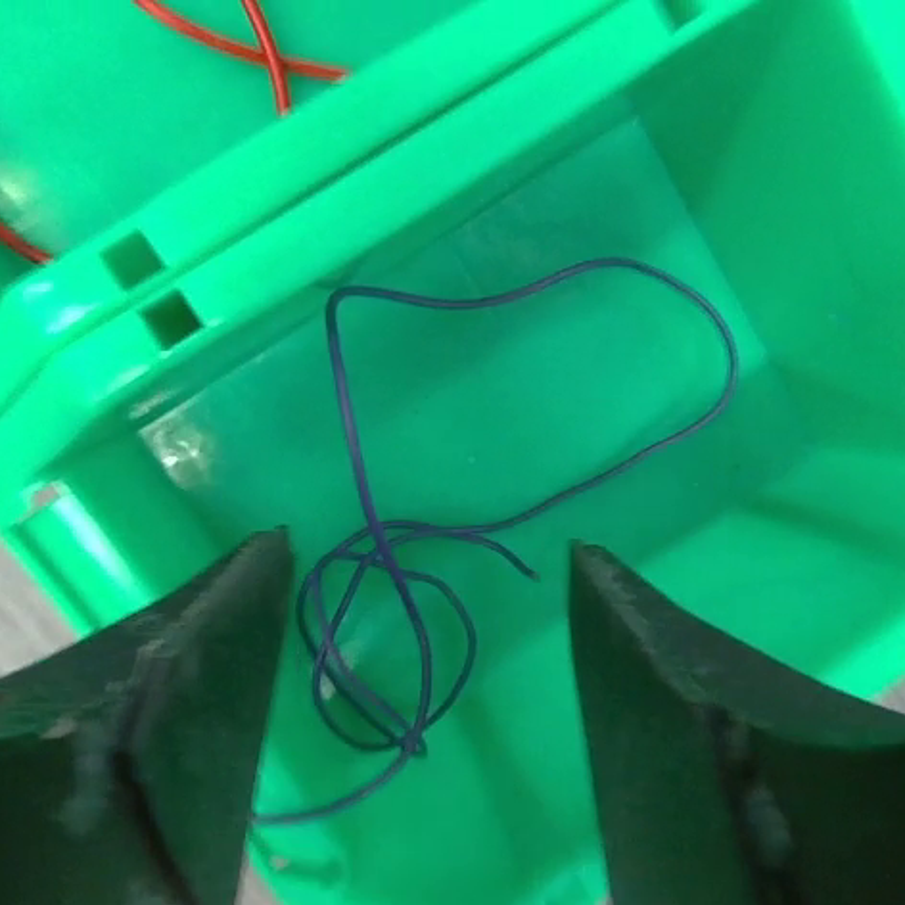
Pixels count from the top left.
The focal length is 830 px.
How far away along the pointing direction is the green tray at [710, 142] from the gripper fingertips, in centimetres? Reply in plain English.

Along where the gripper points, the separation between its tips and the green tray at [710, 142] is 8.8 centimetres.

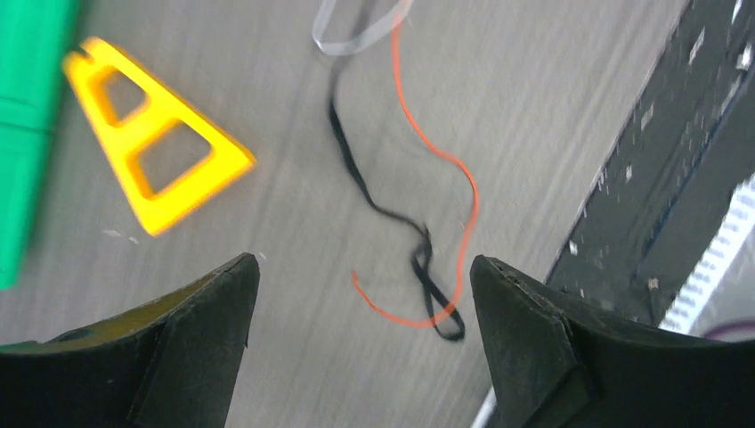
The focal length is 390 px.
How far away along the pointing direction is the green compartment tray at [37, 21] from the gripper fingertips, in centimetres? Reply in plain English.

Along where the gripper points, the separation between its tips and the green compartment tray at [37, 21] is 15.7 centimetres.

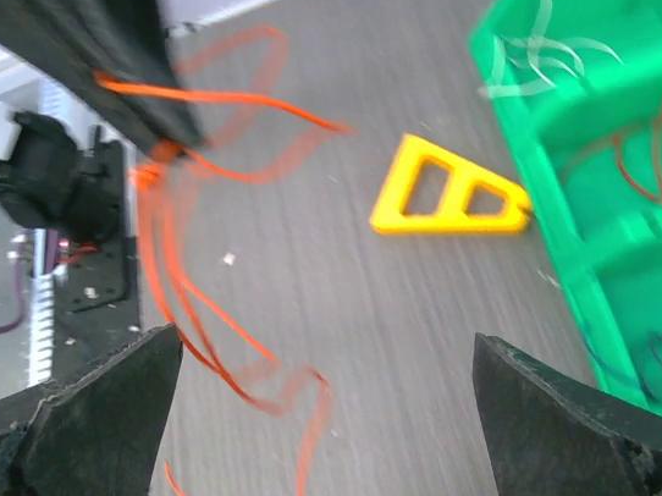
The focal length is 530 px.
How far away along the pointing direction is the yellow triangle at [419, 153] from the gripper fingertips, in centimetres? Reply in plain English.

Along where the gripper points, the separation between its tips and the yellow triangle at [419, 153] is 31.6 centimetres.

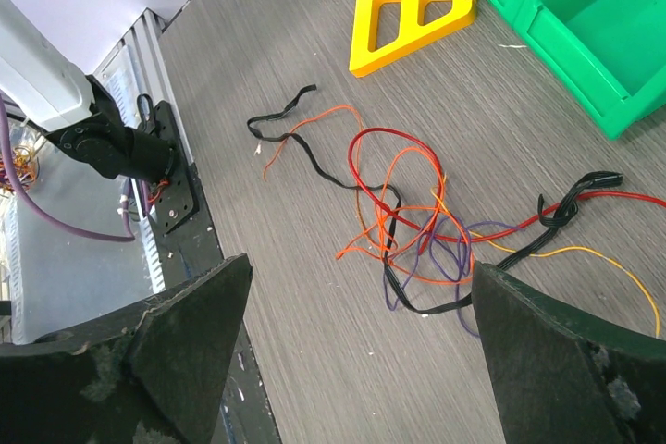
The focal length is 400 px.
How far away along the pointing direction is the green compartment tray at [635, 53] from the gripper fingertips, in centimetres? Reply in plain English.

Along where the gripper points, the separation between its tips and the green compartment tray at [635, 53] is 20.0 centimetres.

